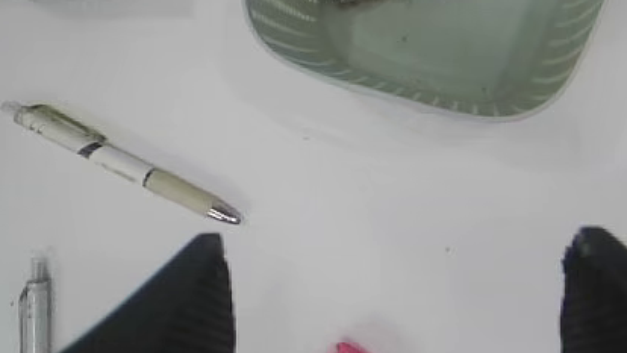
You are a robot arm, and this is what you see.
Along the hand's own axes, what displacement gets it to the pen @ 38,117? 18.9 cm to the left, then 10.7 cm down, then 27.3 cm forward
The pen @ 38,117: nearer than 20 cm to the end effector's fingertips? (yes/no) no
